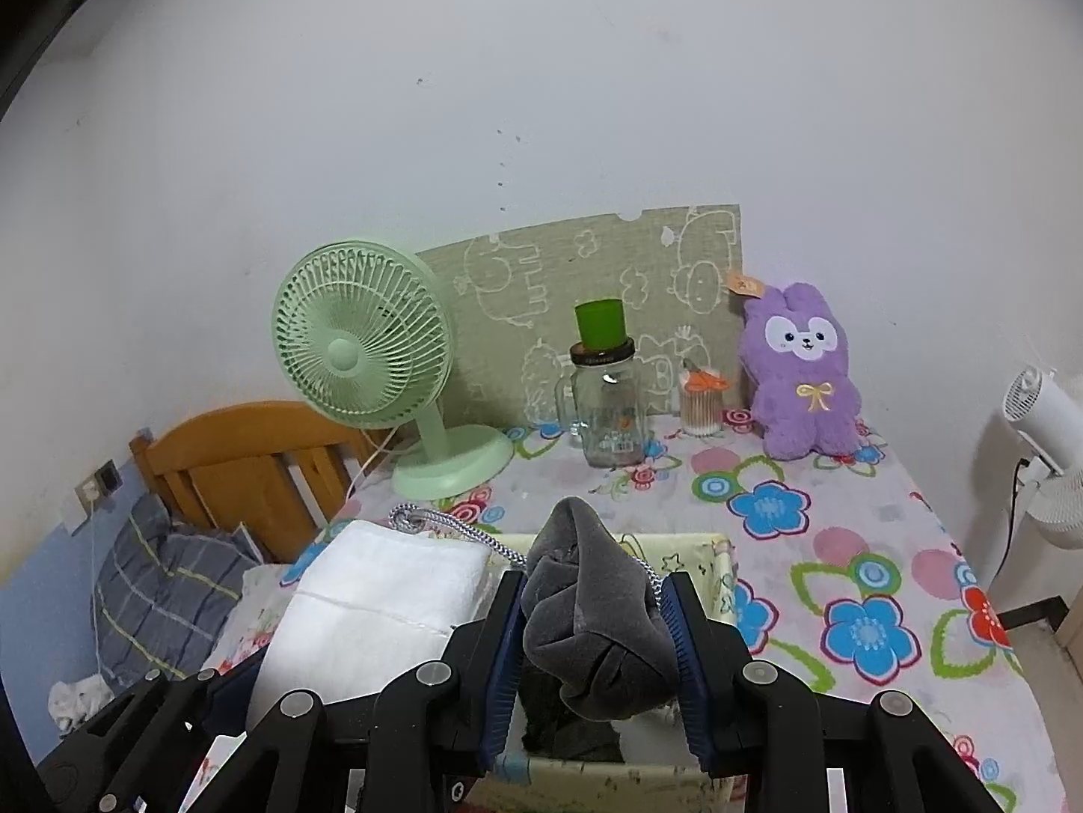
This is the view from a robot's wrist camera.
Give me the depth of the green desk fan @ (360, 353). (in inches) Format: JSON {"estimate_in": 15.9}
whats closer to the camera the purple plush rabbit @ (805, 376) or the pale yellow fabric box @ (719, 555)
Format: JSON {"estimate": "pale yellow fabric box"}
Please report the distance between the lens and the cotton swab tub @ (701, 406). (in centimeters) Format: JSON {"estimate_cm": 55.4}
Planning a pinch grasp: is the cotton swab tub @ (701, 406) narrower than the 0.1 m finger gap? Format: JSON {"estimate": true}
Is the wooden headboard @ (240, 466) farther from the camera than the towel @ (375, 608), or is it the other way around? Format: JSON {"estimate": "wooden headboard"}
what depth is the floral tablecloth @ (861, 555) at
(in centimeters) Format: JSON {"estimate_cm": 35.1}
